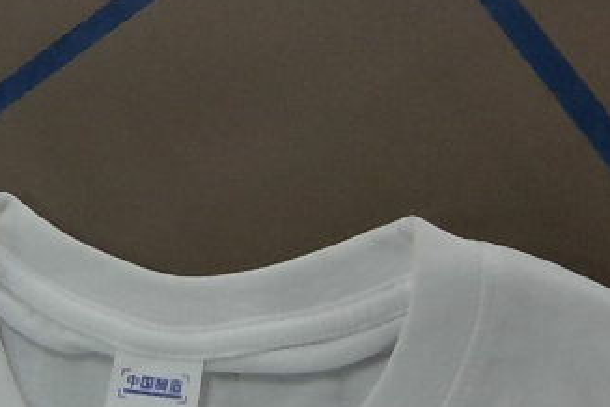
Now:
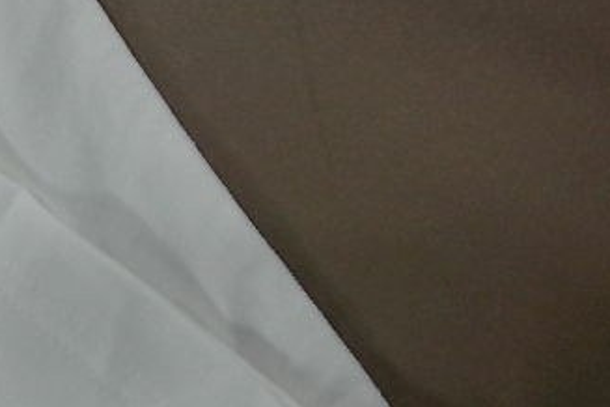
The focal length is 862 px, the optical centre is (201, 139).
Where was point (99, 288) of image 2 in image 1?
out of view
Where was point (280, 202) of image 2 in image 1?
out of view
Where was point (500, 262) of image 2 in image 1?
out of view
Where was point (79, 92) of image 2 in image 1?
out of view
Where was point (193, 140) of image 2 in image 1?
out of view
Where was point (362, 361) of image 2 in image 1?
out of view
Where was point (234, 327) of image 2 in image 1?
out of view
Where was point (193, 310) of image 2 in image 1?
out of view
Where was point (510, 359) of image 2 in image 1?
out of view
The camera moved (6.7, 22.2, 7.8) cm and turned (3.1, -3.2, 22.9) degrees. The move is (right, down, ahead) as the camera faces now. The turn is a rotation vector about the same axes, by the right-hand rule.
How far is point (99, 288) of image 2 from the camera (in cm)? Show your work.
In image 1: out of view, so can't triangulate
Depth by eye ≈ 18.6 cm
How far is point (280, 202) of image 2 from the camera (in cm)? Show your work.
In image 1: out of view, so can't triangulate
Depth by eye ≈ 17.6 cm
